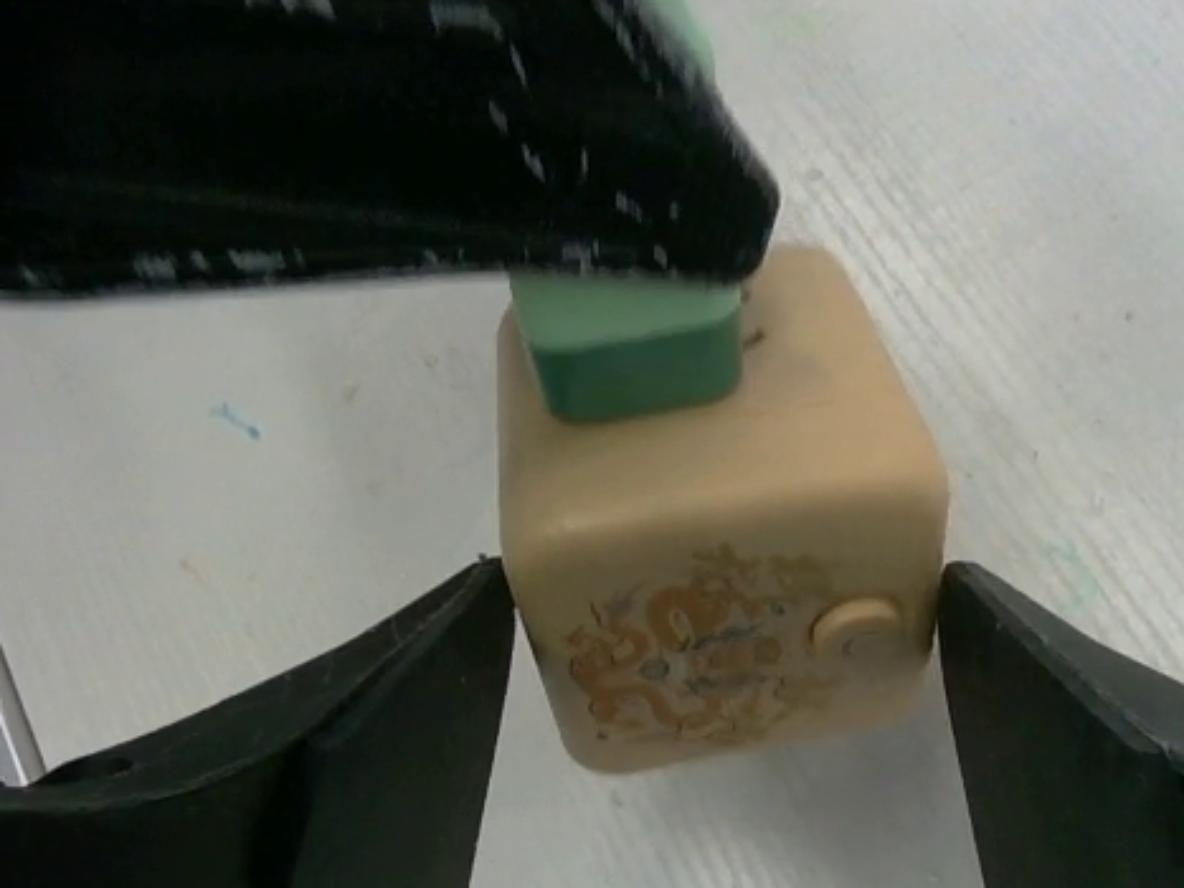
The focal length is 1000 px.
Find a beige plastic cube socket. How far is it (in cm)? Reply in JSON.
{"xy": [726, 564], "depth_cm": 12.3}
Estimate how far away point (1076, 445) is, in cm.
20.0
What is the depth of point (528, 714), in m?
0.215
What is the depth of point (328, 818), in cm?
8.3
